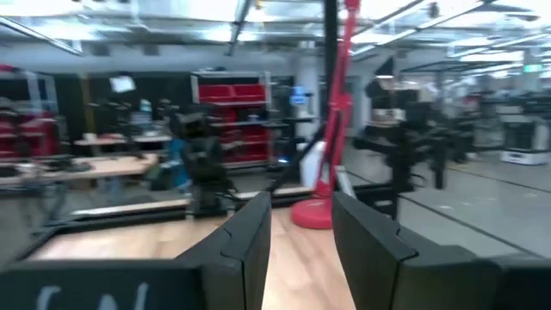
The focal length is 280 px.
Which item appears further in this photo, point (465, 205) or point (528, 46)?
point (528, 46)

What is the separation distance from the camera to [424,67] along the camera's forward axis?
4.93 metres

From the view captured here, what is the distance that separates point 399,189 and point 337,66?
18.49 inches

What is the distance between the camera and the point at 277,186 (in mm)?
797

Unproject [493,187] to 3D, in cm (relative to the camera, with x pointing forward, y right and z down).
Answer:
(382.0, 299.1, 41.2)

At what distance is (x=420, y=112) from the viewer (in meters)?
0.84

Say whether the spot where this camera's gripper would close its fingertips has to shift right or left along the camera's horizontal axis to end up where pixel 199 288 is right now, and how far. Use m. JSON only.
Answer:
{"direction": "left", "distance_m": 0.020}

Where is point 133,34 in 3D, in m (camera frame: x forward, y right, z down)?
(4.569, -2.380, -2.043)

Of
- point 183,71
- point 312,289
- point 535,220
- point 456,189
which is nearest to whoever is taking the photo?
point 312,289

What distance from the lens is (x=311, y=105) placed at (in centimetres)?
457.8

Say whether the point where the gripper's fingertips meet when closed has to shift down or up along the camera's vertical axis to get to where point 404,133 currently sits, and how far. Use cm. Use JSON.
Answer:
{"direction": "up", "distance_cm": 9.6}

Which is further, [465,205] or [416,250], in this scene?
[465,205]

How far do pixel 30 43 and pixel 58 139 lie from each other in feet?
4.73

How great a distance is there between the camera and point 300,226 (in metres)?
0.67

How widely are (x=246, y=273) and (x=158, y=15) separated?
17.011ft

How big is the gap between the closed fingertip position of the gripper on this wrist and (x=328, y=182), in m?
0.61

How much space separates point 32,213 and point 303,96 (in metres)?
3.69

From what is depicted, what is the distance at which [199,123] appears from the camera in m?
0.60

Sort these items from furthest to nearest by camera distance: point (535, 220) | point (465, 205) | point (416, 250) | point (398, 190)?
point (465, 205) → point (535, 220) → point (398, 190) → point (416, 250)

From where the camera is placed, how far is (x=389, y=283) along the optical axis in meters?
0.06

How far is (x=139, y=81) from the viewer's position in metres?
4.54

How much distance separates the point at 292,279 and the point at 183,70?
4904 mm

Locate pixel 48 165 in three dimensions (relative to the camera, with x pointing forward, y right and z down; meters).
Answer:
(1.838, -1.528, 0.055)

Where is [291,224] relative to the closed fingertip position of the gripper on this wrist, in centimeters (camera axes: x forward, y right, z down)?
(57.9, 2.4, 14.6)

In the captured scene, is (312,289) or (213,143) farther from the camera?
(213,143)

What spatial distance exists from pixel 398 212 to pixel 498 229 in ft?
8.00

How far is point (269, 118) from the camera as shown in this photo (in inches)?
182.28
